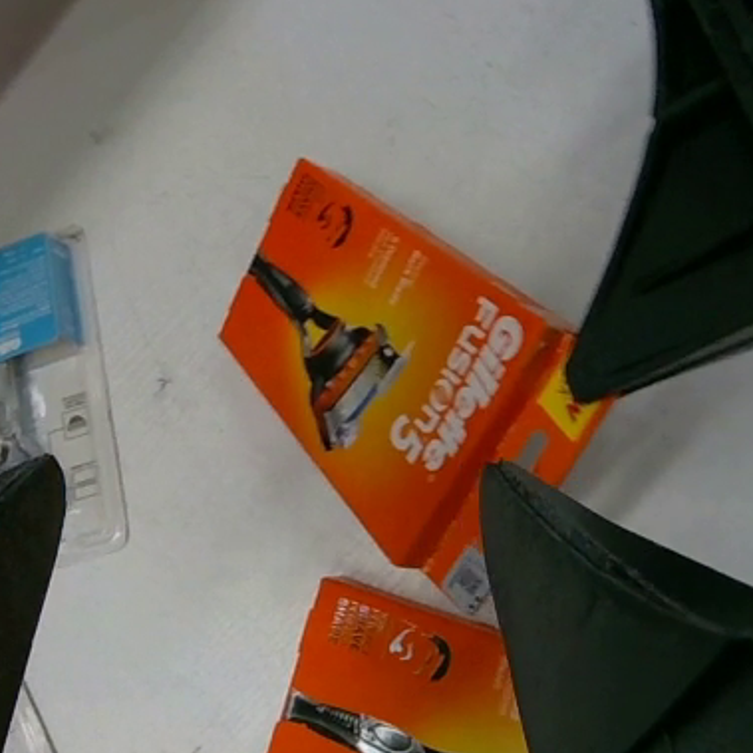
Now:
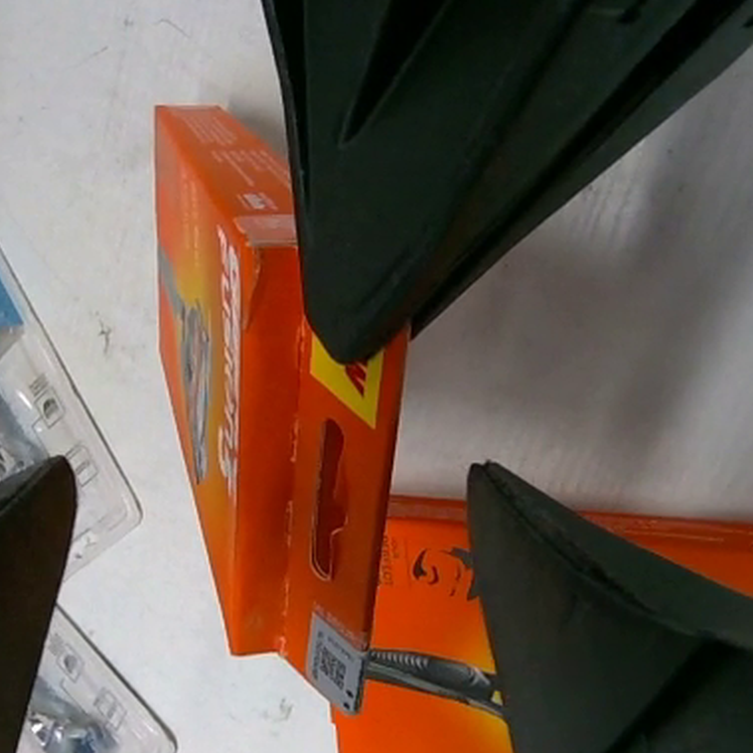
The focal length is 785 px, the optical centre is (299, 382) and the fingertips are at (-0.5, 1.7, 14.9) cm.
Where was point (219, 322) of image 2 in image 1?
[439, 354]
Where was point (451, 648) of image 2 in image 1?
[402, 720]
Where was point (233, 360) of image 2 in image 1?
[467, 378]
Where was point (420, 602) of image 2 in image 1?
[386, 676]
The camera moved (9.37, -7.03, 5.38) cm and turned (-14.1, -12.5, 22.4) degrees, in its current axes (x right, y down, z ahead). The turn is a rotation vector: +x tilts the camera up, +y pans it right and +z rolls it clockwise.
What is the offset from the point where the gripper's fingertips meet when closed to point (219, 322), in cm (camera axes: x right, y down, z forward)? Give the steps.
Same point in image 1: (439, 354)
Lens distortion: small
With the camera's turn undone = (439, 354) rotated by (14.1, 12.5, -22.4) degrees = (570, 56)
Disparity in x = 570 - 219 = 351 px
Pixels from centre = 570 - 299 = 271 px
Depth = (focal length * move right - pixels from centre * move ahead) / disparity = (785 * 9.37 - 271 * 5.38) / 351 = (7355.45 - 1457.98) / 351 = 5897.47 / 351 = 16.8 cm
Right of the camera = (x - centre x) * depth / focal length = (219 - 299) * 16.8 / 785 = -1.7 cm
Down from the camera = (y - centre y) * depth / focal length = (322 - 382) * 16.8 / 785 = -1.3 cm
Offset = (right, down, depth) - fingertips = (-1.7, -1.3, 16.8) - (-0.5, 1.7, 14.9) = (-1.2, -3.0, 1.9) cm
Would the fingertips close on that exact spot? no
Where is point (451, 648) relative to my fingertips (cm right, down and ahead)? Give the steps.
Same point in image 1: (402, 720)
Lens distortion: small
With the camera's turn undone = (402, 720) rotated by (14.1, 12.5, -22.4) degrees = (655, 431)
Disparity in y = 431 - 648 = -217 px
Pixels from centre = 431 - 382 = 49 px
Depth = (focal length * move down - pixels from centre * move ahead) / disparity = (785 * (-7.03) - 49 * 5.38) / (-217) = (-5518.55 - 263.62) / (-217) = -5782.17 / (-217) = 26.6 cm
Right of the camera = (x - centre x) * depth / focal length = (451 - 299) * 26.6 / 785 = 5.2 cm
Down from the camera = (y - centre y) * depth / focal length = (648 - 382) * 26.6 / 785 = 9.0 cm
Offset = (right, down, depth) - fingertips = (5.2, 9.0, 26.6) - (-0.5, 1.7, 14.9) = (5.7, 7.3, 11.7) cm
Would the fingertips close on that exact spot? no
